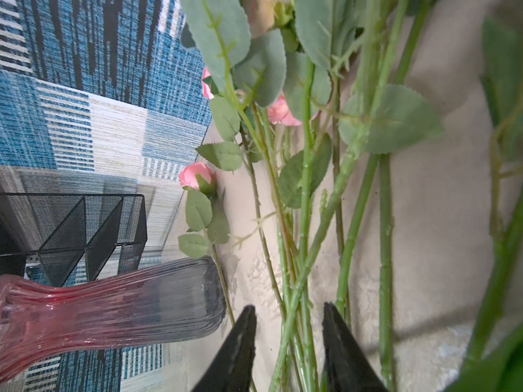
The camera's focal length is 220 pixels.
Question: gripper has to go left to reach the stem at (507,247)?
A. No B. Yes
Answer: A

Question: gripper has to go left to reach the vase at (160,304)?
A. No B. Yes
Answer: B

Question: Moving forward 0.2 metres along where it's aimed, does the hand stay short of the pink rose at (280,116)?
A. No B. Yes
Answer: A

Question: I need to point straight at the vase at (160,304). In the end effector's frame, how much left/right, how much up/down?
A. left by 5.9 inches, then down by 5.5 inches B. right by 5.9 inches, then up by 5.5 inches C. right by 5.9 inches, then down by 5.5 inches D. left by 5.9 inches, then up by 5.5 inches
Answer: A

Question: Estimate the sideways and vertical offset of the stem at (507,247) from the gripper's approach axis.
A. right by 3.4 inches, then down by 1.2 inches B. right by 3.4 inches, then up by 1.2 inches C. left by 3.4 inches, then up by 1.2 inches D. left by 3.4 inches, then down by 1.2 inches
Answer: B

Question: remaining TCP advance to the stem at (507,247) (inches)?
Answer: 0.2 inches

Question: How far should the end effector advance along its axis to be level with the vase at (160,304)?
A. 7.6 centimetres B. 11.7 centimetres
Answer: B

